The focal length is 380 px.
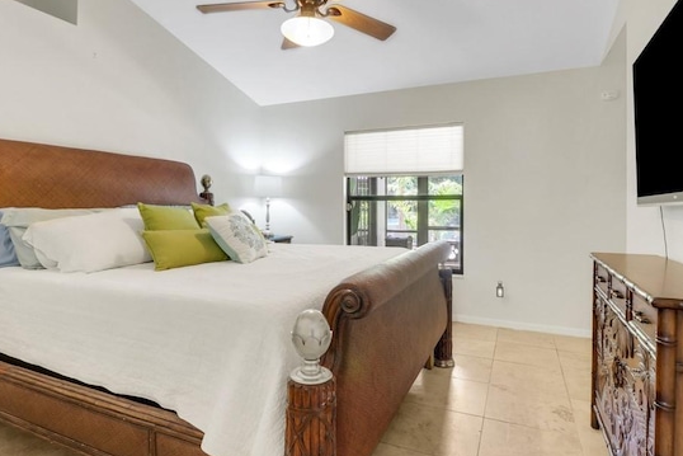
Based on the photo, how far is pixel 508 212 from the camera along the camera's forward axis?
12.2ft

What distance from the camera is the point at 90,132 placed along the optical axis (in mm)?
2840

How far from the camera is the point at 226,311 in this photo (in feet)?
4.09

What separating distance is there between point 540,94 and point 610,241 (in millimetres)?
1477

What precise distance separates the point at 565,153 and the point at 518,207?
63 centimetres

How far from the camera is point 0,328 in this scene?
1.78 meters

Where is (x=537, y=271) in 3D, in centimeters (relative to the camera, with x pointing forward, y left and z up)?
(365, -187, -41)

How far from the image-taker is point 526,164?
3641 millimetres

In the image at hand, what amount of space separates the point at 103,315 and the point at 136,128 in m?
2.22

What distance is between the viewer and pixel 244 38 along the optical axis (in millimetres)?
3423

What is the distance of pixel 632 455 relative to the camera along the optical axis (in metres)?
1.30

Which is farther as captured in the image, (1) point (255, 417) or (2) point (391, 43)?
(2) point (391, 43)

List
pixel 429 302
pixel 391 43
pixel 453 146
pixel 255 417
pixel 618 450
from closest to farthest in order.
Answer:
pixel 255 417 → pixel 618 450 → pixel 429 302 → pixel 391 43 → pixel 453 146

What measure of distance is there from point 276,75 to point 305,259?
2.50 m

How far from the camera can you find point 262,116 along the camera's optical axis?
187 inches

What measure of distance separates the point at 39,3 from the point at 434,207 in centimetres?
382

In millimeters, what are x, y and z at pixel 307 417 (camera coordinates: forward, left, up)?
(1032, 92, -514)

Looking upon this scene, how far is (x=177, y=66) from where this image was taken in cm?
351

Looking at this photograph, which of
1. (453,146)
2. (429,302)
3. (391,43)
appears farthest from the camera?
(453,146)

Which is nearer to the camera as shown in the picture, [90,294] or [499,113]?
[90,294]

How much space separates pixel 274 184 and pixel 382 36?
2.43 m

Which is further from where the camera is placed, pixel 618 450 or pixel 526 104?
pixel 526 104

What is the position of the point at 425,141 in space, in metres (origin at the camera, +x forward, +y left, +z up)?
(4.06, -0.90, 0.92)
